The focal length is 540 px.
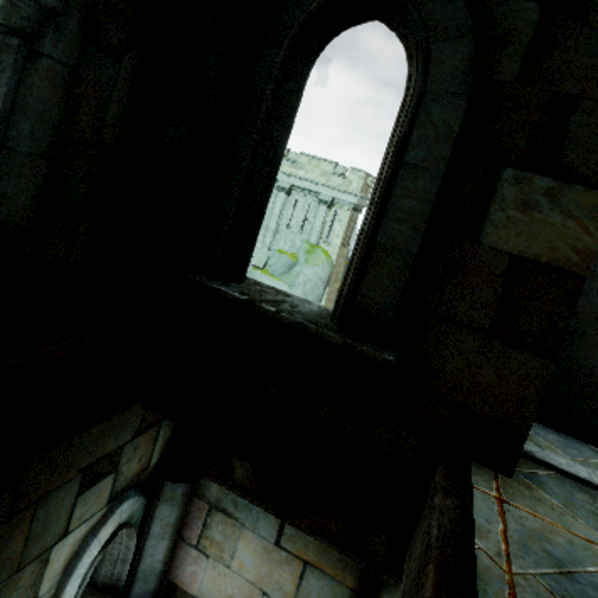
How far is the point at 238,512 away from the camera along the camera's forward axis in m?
5.21

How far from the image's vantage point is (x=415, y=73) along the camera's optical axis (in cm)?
291

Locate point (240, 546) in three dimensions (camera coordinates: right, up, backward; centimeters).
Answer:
(-57, -217, -525)

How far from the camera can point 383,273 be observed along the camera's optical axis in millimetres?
3001

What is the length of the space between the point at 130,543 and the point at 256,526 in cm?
116

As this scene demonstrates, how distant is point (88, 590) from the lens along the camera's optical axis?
5.24m

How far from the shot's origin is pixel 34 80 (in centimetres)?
218

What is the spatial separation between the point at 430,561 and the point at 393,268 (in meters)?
1.37

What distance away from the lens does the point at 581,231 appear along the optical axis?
2758mm

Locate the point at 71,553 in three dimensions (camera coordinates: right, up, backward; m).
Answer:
(-1.72, -1.85, -4.21)

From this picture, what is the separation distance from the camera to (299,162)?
120 feet

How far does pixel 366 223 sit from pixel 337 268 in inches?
1391

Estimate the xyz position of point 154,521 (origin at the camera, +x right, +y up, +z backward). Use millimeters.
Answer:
(-1338, -1953, -5138)

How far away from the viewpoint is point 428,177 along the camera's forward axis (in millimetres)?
2871

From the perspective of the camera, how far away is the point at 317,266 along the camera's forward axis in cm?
3619
